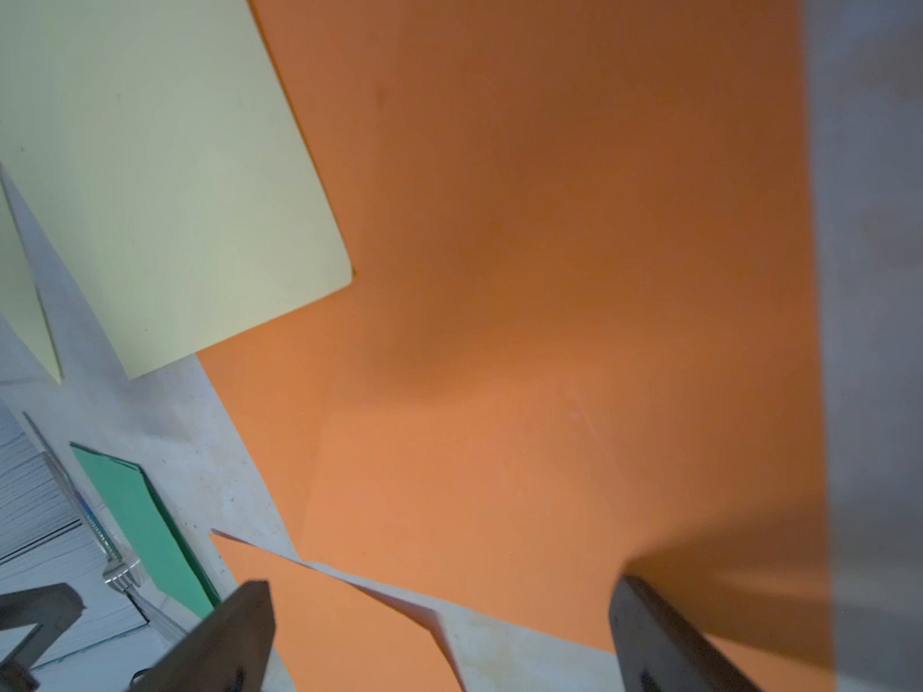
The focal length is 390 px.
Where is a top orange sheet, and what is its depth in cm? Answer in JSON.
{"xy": [540, 412], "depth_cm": 8.5}
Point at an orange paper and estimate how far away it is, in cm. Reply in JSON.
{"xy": [347, 645], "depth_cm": 21.1}
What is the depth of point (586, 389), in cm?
7.7
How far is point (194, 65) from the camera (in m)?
0.09
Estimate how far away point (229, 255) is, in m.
0.12
